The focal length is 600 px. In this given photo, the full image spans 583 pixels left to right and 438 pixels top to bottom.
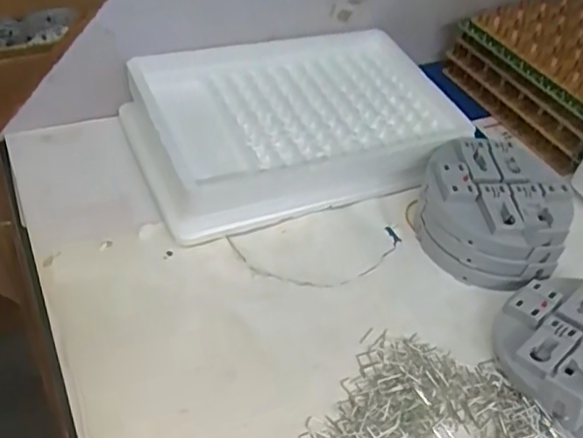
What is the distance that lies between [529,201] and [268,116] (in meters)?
0.208

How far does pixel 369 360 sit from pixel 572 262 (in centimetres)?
19.0

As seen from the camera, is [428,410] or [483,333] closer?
[428,410]

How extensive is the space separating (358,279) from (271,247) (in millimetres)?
65

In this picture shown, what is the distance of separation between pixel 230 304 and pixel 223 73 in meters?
0.221

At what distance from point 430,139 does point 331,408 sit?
0.743 ft

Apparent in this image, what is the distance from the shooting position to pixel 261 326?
377 millimetres

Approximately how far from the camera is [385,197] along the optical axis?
0.473m

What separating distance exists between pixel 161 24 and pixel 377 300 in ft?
0.915

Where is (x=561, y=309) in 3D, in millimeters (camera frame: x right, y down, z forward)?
(172, 57, 384)

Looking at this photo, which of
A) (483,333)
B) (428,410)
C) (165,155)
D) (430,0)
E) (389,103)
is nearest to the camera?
(428,410)

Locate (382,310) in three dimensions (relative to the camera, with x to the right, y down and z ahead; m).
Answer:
(0.061, 0.061, 0.403)

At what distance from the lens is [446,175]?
419 mm

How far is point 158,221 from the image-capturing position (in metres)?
0.422

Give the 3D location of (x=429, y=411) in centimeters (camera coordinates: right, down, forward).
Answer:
(7.9, 11.1, 34.8)

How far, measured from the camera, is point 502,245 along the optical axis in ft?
1.316

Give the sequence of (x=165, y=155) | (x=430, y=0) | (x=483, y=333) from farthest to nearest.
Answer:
(x=430, y=0) → (x=165, y=155) → (x=483, y=333)

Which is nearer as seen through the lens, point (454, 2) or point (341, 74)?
point (341, 74)

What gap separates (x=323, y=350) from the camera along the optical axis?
0.372 metres

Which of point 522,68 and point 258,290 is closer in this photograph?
point 258,290

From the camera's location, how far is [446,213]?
0.418 metres

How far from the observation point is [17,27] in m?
1.057

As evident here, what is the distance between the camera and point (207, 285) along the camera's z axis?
394 millimetres
